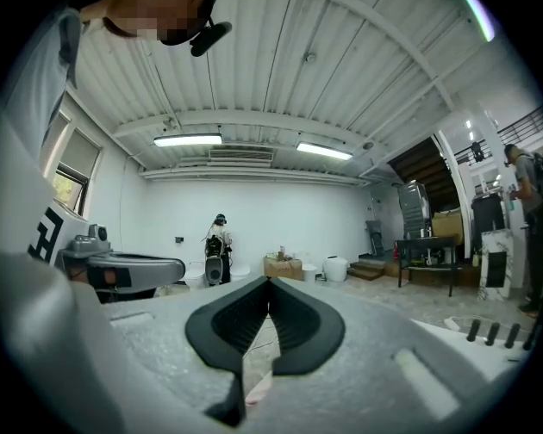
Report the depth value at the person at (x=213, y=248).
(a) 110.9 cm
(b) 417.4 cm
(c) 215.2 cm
(c)
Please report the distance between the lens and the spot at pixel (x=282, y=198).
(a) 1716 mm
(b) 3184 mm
(b)
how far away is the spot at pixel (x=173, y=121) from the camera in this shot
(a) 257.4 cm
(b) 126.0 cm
(b)
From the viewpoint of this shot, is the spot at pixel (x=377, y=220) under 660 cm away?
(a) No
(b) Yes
(b)
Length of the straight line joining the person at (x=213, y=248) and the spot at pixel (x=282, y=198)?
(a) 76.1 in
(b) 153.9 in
(a)
